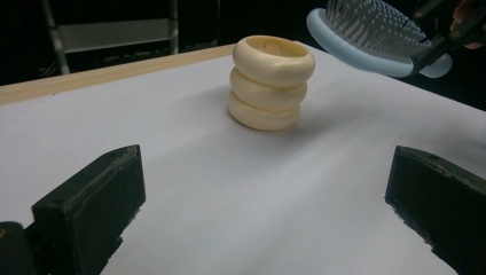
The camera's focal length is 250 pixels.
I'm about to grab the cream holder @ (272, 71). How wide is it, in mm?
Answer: 97
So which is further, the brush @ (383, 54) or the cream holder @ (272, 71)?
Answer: cream holder
